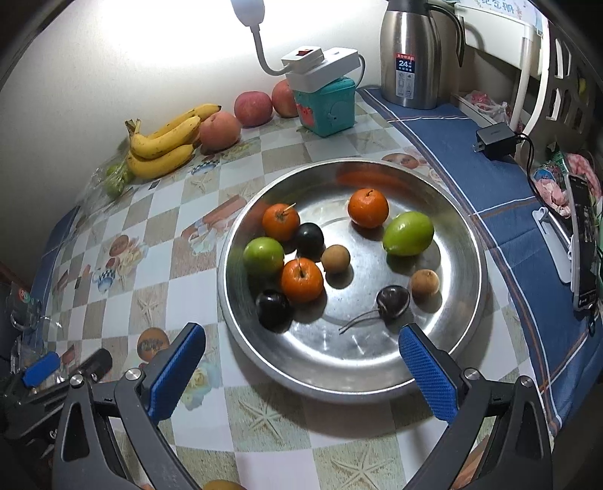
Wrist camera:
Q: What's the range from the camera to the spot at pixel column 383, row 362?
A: 162 mm or so.
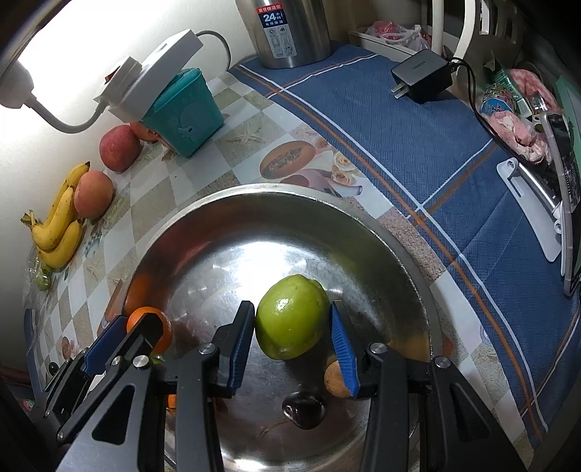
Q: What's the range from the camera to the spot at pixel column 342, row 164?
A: 172 mm or so.
